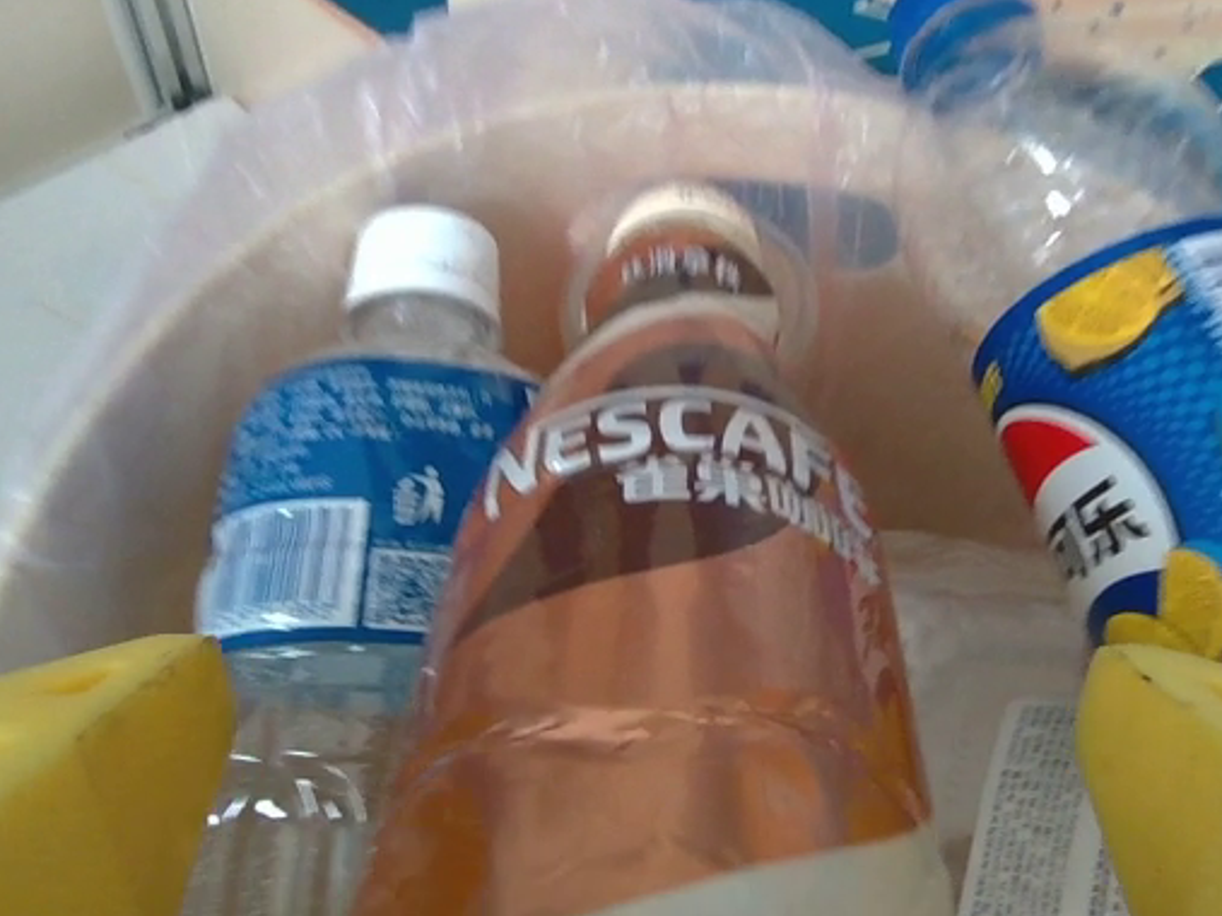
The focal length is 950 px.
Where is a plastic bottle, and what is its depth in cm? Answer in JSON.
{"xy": [1206, 418], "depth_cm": 13.2}
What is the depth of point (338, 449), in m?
0.147
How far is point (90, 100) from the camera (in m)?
0.645
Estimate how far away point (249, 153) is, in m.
0.172
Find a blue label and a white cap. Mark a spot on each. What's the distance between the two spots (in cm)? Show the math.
Blue label: at (360, 459), depth ≈ 14.7 cm
White cap: at (418, 247), depth ≈ 18.8 cm
Offset in the image plane ≈ 3.7 cm
Depth offset = 18.8 - 14.7 = 4.1 cm
Distance = √(offset in the image plane² + depth offset²) = √(3.7² + 4.1²) = 5.5 cm
